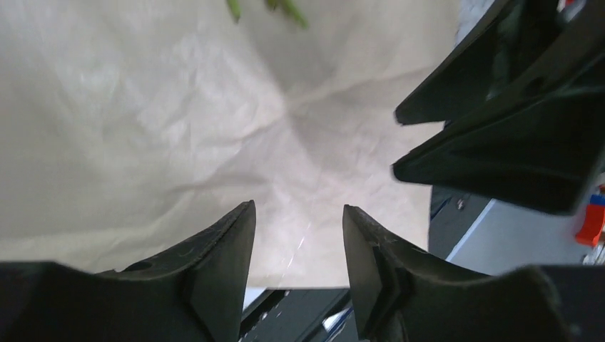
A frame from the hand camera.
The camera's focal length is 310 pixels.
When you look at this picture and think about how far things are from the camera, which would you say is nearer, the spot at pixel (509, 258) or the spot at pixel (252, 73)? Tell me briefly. The spot at pixel (252, 73), I think.
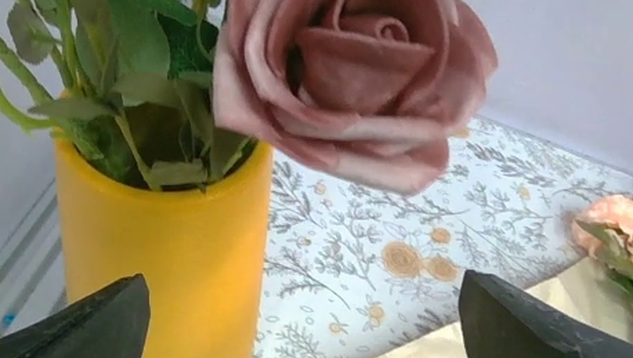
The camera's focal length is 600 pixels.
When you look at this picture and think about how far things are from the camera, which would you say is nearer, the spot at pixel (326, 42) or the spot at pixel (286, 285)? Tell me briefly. The spot at pixel (326, 42), I think.
